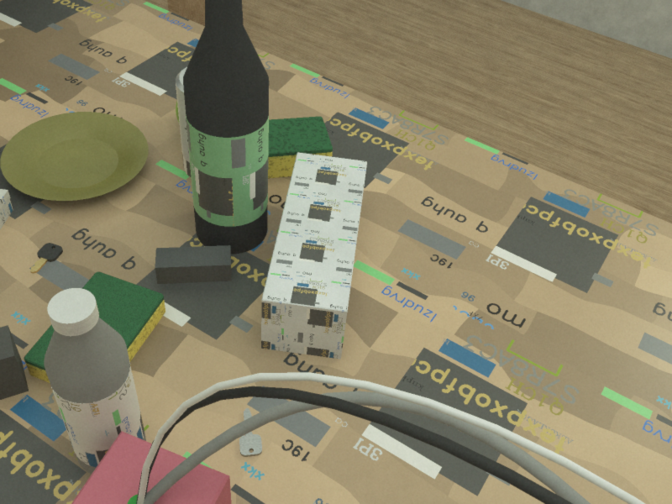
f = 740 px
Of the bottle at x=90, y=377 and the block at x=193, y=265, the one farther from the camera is the block.
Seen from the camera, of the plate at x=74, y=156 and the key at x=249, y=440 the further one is the plate.
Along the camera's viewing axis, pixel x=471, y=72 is 247 cm out.
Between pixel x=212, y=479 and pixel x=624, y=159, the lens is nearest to pixel x=212, y=479.
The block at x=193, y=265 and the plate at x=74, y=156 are 24 cm apart.
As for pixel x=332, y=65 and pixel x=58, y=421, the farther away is pixel x=332, y=65.
